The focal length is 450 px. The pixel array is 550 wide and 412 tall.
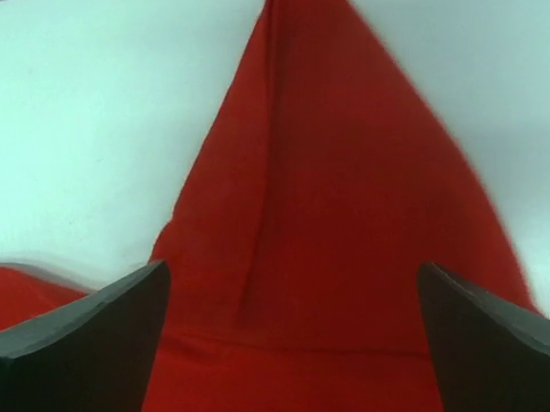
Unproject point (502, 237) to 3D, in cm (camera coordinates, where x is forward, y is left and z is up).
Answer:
(15.7, -8.3, -1.1)

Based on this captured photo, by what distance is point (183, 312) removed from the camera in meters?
0.195

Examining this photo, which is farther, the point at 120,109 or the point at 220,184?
the point at 120,109

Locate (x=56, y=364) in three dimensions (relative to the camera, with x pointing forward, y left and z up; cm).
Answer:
(8.1, 4.0, -2.9)

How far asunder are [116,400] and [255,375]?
0.291ft

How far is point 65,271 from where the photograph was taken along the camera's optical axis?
24.0cm

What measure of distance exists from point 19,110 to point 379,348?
0.221m

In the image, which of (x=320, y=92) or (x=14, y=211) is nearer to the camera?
(x=320, y=92)

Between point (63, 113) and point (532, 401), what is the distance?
0.239 meters

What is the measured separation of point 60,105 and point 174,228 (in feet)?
0.326

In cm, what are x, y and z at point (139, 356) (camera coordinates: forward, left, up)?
(12.3, 3.8, -4.2)

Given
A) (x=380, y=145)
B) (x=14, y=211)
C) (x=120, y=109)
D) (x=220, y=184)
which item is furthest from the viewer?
(x=14, y=211)

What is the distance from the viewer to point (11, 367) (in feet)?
0.227

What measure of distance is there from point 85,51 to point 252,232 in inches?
5.20

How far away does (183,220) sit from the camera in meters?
0.195

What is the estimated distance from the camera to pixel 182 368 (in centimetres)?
19.8

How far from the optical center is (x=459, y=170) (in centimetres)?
15.9

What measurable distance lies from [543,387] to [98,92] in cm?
22.4

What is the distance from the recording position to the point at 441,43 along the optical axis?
0.174m

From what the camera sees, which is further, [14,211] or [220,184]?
[14,211]

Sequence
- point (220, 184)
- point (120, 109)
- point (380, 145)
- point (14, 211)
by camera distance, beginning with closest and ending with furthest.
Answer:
point (380, 145)
point (220, 184)
point (120, 109)
point (14, 211)

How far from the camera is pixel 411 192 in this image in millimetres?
163

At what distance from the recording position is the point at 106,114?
22.8cm
